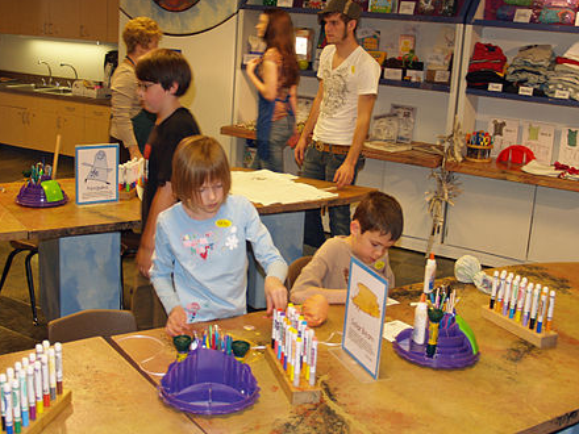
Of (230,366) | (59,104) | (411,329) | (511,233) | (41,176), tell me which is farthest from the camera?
(59,104)

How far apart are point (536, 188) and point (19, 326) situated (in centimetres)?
375

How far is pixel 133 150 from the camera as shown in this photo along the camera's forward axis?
517 centimetres

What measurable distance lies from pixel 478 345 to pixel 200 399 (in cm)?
103

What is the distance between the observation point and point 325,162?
16.1ft

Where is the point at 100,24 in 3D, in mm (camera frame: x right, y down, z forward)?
(-2175, -2220, 8631)

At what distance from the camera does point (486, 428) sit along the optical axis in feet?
6.67

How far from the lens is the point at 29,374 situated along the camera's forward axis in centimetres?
181

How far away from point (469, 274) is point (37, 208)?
7.25 feet

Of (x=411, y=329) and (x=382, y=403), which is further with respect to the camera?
(x=411, y=329)

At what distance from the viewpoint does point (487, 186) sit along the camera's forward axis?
5871 mm

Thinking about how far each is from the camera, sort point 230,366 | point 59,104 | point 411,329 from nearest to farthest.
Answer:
point 230,366 → point 411,329 → point 59,104

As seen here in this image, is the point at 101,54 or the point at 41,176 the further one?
the point at 101,54

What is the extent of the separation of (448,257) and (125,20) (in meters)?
3.98

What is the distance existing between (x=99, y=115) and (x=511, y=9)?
4802 mm

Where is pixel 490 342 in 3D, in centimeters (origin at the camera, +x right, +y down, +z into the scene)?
(68, 43, 259)

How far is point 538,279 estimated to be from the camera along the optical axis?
11.0ft

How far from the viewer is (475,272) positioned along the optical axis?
314 cm

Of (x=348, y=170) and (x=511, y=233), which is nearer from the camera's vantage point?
(x=348, y=170)

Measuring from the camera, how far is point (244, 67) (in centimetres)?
678

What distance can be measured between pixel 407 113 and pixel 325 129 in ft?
5.78

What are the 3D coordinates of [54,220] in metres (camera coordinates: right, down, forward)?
(-1.16, 0.02, 3.74)

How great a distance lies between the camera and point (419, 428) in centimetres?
200
